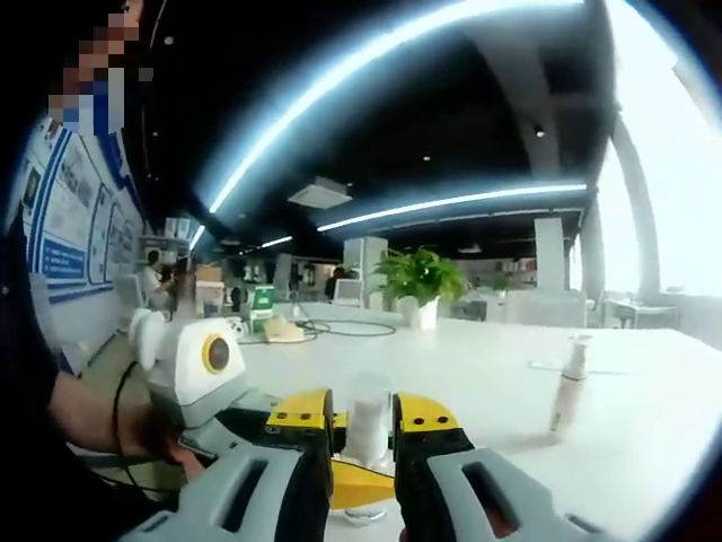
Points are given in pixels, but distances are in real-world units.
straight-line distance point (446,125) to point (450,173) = 1.01 meters
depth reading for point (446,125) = 2.21 meters
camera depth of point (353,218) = 4.84 meters
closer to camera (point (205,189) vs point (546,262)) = point (205,189)
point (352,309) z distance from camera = 1.49 meters
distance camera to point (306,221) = 5.02 meters
